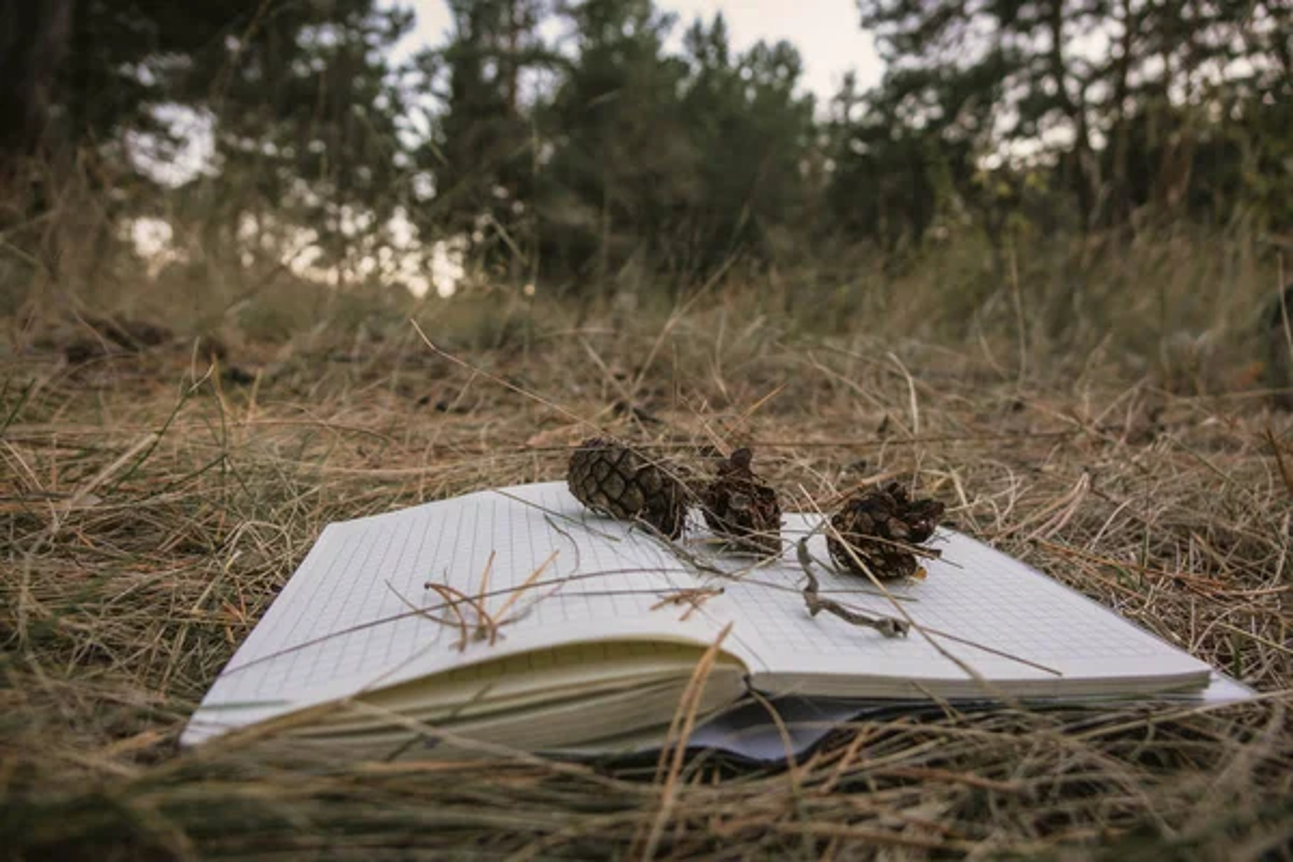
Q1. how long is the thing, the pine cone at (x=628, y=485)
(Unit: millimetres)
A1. Around 46 mm

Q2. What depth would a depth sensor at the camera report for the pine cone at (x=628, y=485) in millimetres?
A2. Around 325 mm

